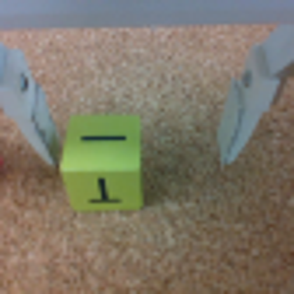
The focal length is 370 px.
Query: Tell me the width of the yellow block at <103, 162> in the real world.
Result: ~3.2 centimeters
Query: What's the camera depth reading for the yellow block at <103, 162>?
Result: ~15.3 centimeters
